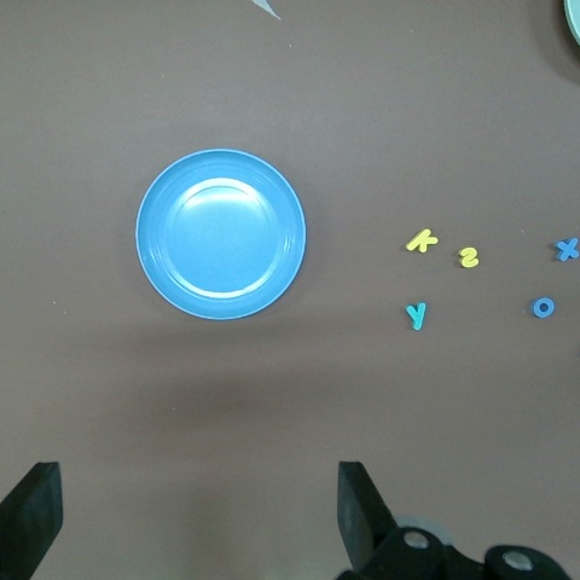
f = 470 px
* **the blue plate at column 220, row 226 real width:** 19.6 centimeters
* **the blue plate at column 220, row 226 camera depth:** 56.1 centimeters
